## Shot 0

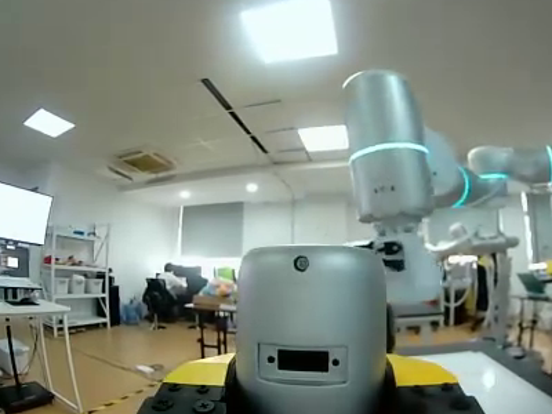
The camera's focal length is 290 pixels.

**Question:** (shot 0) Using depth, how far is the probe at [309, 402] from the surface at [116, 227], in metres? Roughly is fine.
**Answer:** Around 5.8m.

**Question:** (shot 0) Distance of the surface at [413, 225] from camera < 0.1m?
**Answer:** No.

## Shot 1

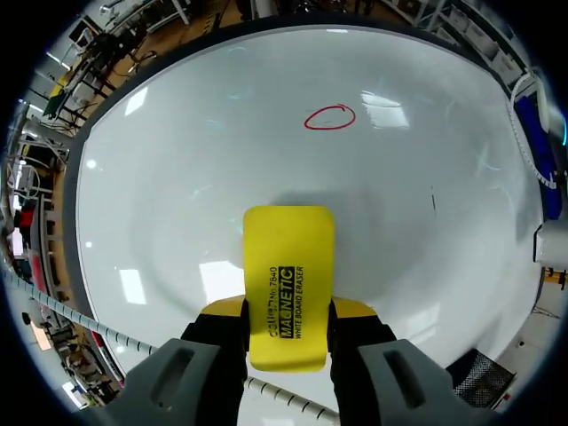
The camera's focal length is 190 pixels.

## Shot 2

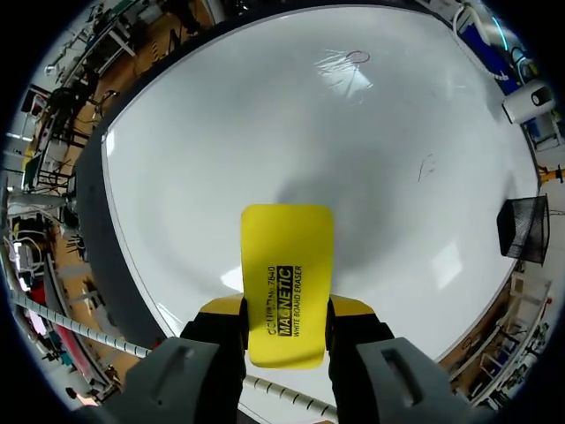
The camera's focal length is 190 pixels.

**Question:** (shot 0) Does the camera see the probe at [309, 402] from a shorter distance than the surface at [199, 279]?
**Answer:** Yes.

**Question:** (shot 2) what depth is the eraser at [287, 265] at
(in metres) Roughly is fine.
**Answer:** Around 0.1m.

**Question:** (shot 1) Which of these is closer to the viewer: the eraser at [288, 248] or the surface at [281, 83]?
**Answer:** The eraser at [288, 248].

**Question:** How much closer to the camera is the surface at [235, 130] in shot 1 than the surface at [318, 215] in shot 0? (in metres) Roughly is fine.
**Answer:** 5.3m.

